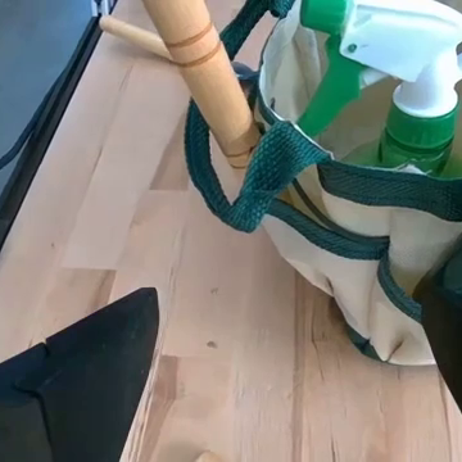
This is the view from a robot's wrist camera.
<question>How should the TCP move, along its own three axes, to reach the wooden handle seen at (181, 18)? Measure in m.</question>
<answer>Left by 0.03 meters, then up by 0.07 meters, then forward by 0.05 meters</answer>
